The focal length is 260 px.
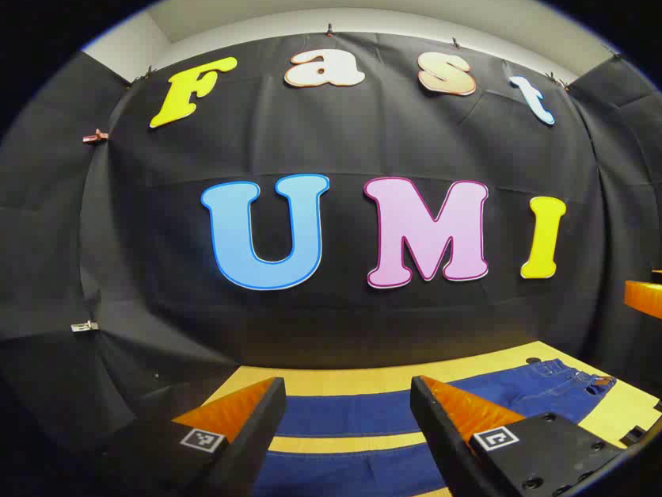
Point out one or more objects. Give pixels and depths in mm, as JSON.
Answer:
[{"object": "yellow wooden table", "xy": [348, 380], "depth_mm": 658}]

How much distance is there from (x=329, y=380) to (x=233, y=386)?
29.6 centimetres

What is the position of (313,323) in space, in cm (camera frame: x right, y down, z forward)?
(-4.8, 21.6, 62.8)

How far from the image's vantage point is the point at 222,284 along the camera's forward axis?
60.9 centimetres

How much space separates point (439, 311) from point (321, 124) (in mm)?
638

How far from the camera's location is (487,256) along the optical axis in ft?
1.938

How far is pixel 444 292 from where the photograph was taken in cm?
60.1

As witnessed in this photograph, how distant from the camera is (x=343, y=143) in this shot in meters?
0.594

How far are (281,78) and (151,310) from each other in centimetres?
86.9

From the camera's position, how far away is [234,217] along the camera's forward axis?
59.5cm

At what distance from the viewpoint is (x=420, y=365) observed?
2.232 feet

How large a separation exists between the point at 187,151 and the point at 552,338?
1.382 meters

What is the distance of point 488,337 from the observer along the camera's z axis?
0.622 meters

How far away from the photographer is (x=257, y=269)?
593 millimetres

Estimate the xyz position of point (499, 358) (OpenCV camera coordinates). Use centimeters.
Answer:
(55.5, 41.0, 64.2)
